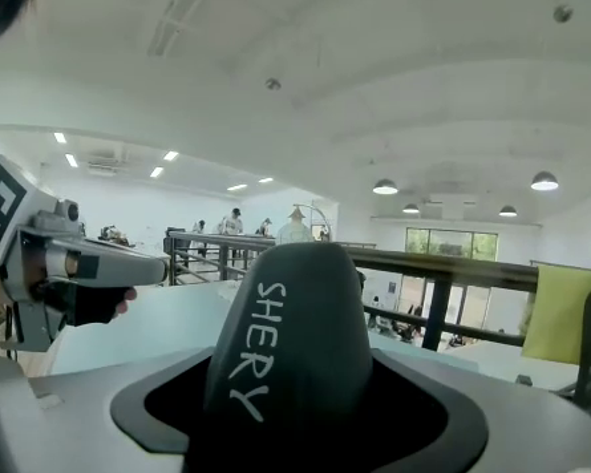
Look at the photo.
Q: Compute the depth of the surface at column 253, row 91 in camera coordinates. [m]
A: Approximately 2.978 metres
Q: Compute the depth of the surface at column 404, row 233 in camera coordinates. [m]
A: Approximately 6.214 metres
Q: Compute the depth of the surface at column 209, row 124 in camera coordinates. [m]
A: Approximately 3.046 metres
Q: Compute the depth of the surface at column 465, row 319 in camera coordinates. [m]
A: Approximately 4.770 metres
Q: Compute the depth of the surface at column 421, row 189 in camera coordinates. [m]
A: Approximately 5.367 metres
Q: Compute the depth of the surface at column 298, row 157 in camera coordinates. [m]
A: Approximately 4.350 metres
